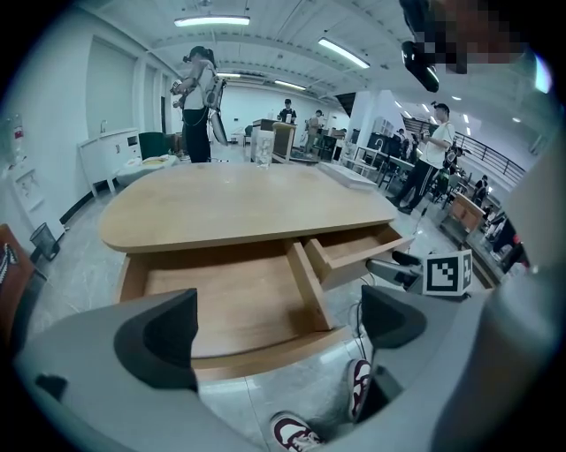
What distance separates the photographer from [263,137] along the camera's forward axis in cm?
47.3

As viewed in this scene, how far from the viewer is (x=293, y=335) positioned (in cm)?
19.2

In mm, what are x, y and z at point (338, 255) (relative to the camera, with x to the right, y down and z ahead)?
(155, 86, 348)

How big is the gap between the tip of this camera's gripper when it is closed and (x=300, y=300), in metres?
0.17

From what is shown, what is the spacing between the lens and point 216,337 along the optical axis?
0.17m

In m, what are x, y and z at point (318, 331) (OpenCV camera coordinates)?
(0.063, 0.183, 0.187)

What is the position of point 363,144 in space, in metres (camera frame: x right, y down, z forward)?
(2.409, -2.392, 3.268)

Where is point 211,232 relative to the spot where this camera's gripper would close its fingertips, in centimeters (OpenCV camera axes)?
(-11.7, -4.1, 8.3)

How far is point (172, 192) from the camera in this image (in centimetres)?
27.9

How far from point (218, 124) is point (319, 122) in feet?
12.87

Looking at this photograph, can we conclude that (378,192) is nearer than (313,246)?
No

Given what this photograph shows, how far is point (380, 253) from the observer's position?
25.3cm

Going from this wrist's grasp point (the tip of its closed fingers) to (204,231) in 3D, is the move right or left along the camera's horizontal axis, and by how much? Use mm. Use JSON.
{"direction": "left", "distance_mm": 128}

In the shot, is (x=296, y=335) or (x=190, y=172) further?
(x=190, y=172)

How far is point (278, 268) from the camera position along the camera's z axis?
11.25 inches

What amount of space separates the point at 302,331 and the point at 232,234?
20.9 cm

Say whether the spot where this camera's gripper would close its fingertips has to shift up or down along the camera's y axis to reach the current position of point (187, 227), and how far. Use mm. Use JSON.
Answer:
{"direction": "up", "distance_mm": 49}

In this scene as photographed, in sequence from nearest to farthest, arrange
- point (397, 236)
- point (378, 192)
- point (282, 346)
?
point (282, 346), point (397, 236), point (378, 192)

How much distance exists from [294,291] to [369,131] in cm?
475.9

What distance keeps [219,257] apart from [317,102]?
22.782 feet

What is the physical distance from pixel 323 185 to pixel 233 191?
1.026 ft

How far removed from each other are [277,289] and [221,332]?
0.13 meters

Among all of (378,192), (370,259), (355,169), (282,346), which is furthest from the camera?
(355,169)

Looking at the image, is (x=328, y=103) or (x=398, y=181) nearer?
(x=398, y=181)

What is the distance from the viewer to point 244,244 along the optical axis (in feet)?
1.04

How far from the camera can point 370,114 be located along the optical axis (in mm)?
2729

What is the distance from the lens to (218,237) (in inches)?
7.42
